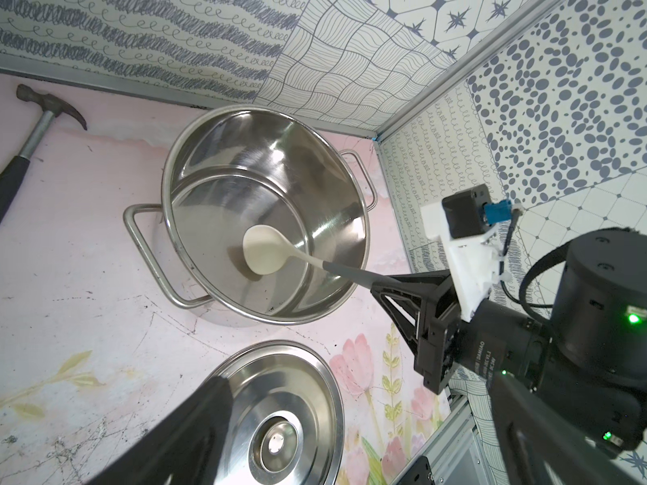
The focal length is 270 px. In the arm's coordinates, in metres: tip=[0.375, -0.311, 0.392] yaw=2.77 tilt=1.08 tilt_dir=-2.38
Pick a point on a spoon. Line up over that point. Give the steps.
Spoon: at (266, 245)
Going straight down, the gripper lands at: (181, 382)
Error right in the image ~ 0.066 m
Error up in the image ~ 0.187 m
Image right, in the arm's axes = (cos(yaw), sin(yaw)) = (cos(2.77), sin(2.77)) = (-0.932, 0.363)
Image up, in the arm's axes = (-sin(yaw), cos(yaw)) = (-0.363, -0.932)
Move = error right * image right + error up * image up = 0.066 * (-0.932, 0.363) + 0.187 * (-0.363, -0.932) = (-0.129, -0.150) m
Goal = tip + move = (0.375, -0.311) + (-0.129, -0.150) = (0.246, -0.461) m
Length of the move = sqrt((-0.129)**2 + (-0.150)**2) = 0.198 m
Lined up before moving (within 0.02 m)? 0.198 >= 0.02, so no
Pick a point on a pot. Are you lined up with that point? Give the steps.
Pot: at (253, 169)
Going straight down, the gripper lands at: (181, 382)
Error right in the image ~ 0.023 m
Error up in the image ~ 0.310 m
Image right, in the arm's axes = (cos(yaw), sin(yaw)) = (cos(2.77), sin(2.77)) = (-0.932, 0.363)
Image up, in the arm's axes = (-sin(yaw), cos(yaw)) = (-0.363, -0.932)
Move = error right * image right + error up * image up = 0.023 * (-0.932, 0.363) + 0.310 * (-0.363, -0.932) = (-0.134, -0.281) m
Goal = tip + move = (0.375, -0.311) + (-0.134, -0.281) = (0.241, -0.592) m
Length of the move = sqrt((-0.134)**2 + (-0.281)**2) = 0.311 m
Lined up (within 0.02 m)? 0.311 >= 0.02, so no
